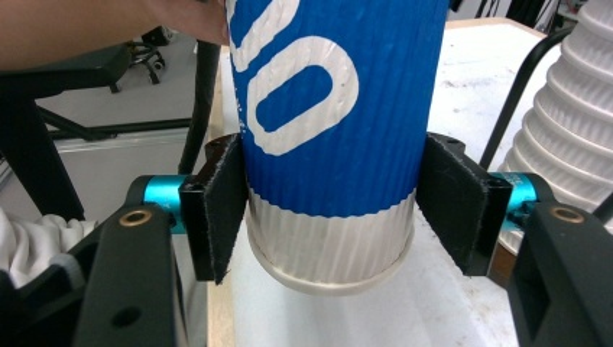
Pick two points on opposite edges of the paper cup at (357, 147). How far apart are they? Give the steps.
Actual span ≈ 5.2 cm
Edges: (245, 147), (422, 147)
Span in the image = 422 - 245 = 177 px
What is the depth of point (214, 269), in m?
0.079
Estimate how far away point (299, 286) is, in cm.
10.0
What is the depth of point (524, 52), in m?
0.459
